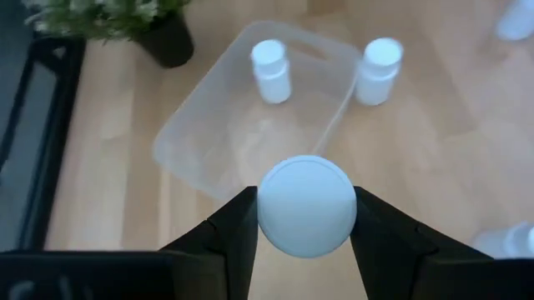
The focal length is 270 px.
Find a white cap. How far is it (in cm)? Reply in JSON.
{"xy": [306, 194], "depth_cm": 9.3}
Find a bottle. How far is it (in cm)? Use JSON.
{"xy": [379, 66], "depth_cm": 27.4}
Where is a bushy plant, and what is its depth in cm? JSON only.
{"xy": [93, 19], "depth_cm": 27.3}
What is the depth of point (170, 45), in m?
0.363
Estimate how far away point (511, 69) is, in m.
0.319
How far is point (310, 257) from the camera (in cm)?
9.1
